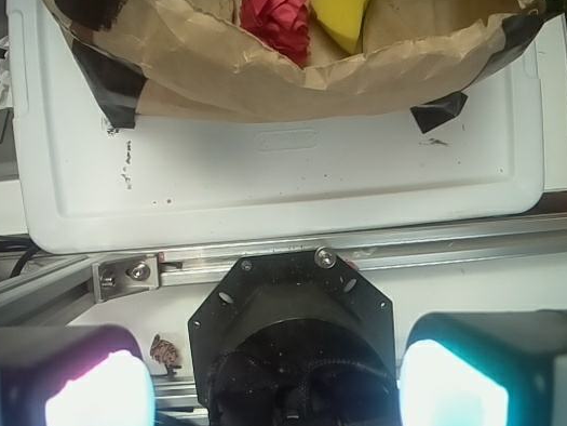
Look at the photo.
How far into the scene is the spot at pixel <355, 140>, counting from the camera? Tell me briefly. The z-distance from the camera to the spot at pixel <355, 140> is 284 millimetres.
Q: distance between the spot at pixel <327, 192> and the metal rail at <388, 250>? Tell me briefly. Going straight from the spot at pixel <327, 192> to the metal rail at <388, 250> covers 67 millimetres.
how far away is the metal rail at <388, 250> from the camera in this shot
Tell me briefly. Measured from the camera, the metal rail at <388, 250> is 288 millimetres away.
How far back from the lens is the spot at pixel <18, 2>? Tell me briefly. The spot at pixel <18, 2> appears at a camera distance of 274 millimetres.
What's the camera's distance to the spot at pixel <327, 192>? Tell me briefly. Along the camera's viewing axis, the spot at pixel <327, 192> is 284 millimetres out.
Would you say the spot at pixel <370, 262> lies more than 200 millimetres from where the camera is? yes
